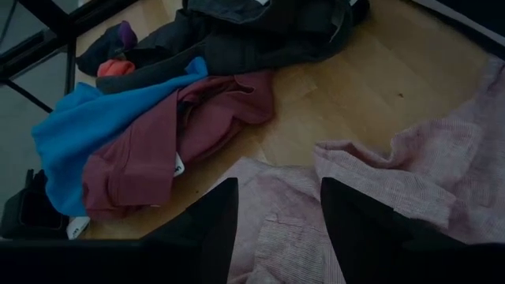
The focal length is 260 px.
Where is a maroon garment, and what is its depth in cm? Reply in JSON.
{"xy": [130, 168], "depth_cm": 22.8}
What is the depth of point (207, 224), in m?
0.066
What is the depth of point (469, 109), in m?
0.226
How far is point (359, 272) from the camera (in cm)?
7.5
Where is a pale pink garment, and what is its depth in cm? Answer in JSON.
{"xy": [437, 180], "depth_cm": 16.7}
